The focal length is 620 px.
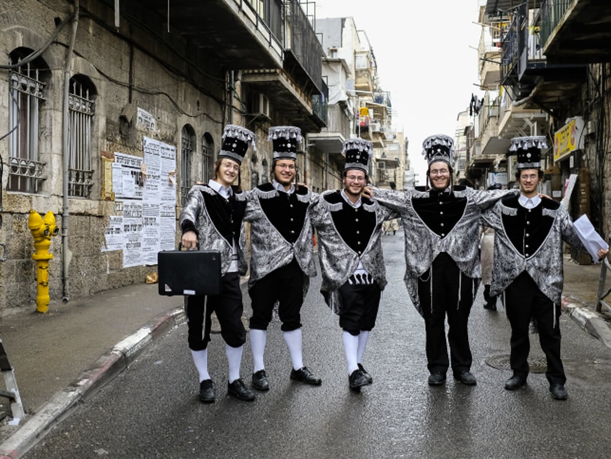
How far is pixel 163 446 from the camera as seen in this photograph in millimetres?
3729

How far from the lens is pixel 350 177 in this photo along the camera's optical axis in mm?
5019

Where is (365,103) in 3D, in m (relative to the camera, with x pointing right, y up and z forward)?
(5.31, 11.07, 54.89)

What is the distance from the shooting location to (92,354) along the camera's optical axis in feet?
18.5

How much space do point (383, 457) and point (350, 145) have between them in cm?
261

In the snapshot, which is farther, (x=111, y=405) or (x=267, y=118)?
(x=267, y=118)

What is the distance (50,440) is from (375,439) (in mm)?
2013

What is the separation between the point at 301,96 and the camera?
21594 mm

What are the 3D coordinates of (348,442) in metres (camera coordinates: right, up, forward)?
(0.26, -1.27, 3.74)

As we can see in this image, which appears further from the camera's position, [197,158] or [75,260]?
[197,158]

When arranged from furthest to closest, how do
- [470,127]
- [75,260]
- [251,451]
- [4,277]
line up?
[470,127], [75,260], [4,277], [251,451]

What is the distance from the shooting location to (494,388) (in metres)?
4.89

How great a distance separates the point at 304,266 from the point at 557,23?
9.50m

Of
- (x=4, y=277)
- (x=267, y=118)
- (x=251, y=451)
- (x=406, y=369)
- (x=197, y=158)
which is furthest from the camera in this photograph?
(x=267, y=118)

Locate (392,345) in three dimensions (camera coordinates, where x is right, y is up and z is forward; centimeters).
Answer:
(93, -123, 666)

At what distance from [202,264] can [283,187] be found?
1041mm

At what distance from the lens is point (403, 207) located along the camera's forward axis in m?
5.13

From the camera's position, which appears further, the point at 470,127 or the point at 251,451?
the point at 470,127

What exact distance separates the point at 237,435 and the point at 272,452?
1.23 ft

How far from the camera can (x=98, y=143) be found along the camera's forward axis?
9.74 meters

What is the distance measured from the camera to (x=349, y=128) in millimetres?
36149

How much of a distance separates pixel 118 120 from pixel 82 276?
2.75 m

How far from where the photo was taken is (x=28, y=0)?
7.87 metres
